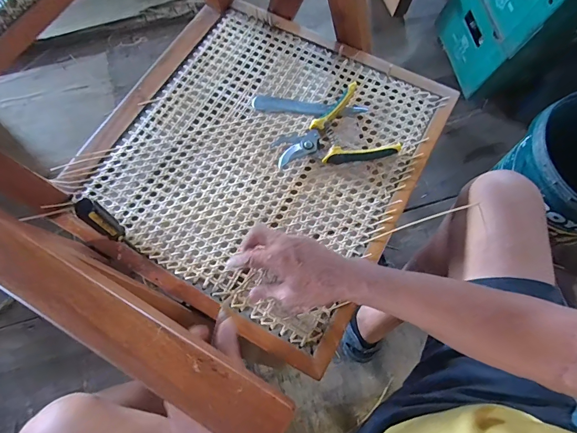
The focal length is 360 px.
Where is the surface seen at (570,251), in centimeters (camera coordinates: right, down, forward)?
(71.2, 8.9, 91.5)

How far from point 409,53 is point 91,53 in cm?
102.8

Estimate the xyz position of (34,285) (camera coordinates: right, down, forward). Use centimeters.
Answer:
(-16.9, 4.6, 24.2)

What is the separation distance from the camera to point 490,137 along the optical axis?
1127 millimetres

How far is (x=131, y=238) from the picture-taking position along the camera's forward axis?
518 millimetres

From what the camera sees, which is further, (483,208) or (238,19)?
(238,19)

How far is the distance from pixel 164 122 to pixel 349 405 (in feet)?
2.484

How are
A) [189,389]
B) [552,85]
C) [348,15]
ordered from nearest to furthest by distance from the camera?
[189,389] < [348,15] < [552,85]

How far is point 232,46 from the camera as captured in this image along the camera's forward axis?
0.636 metres

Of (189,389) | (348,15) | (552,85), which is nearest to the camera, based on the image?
(189,389)

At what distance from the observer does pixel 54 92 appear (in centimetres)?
109.8

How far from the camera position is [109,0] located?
119.2cm

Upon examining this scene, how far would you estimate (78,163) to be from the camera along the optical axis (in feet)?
1.819

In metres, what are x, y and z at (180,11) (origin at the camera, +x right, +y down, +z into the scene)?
(-0.358, -0.680, 1.202)

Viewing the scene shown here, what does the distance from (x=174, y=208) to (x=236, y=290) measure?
0.501 ft

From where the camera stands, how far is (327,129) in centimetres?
57.4

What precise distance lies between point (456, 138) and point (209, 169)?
0.864 metres

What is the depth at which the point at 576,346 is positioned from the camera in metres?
0.313

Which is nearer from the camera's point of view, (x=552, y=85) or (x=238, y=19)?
(x=238, y=19)

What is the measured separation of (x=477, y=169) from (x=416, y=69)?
393mm

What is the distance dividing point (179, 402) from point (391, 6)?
1377 mm

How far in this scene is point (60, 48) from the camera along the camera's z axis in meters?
1.162
